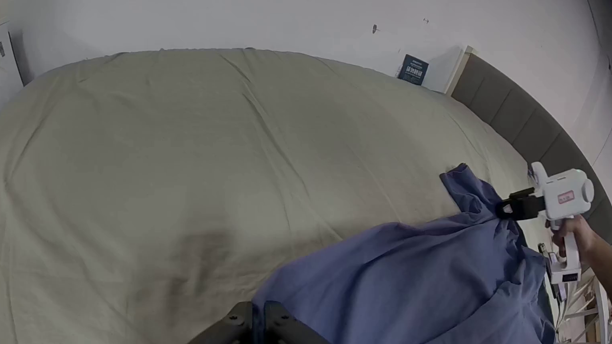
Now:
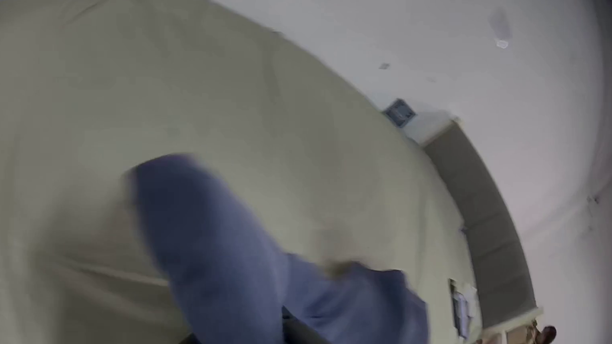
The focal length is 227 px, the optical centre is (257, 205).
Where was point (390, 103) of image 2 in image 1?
[401, 65]
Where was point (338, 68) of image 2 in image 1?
[332, 52]
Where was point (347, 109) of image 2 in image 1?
[365, 98]
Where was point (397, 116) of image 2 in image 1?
[413, 74]
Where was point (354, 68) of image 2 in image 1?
[348, 44]
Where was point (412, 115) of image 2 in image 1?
[425, 66]
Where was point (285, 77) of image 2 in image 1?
[284, 98]
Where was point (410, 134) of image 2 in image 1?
[432, 87]
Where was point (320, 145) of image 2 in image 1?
[360, 175]
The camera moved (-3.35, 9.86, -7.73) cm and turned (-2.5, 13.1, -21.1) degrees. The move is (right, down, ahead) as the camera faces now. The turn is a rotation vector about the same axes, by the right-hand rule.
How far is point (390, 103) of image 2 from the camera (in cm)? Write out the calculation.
In image 1: (401, 65)
Lens distortion: too large to triangulate
Depth by eye ~ 105.1 cm
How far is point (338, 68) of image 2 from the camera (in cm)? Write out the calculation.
In image 1: (332, 52)
Lens distortion: too large to triangulate
Depth by eye ~ 94.2 cm
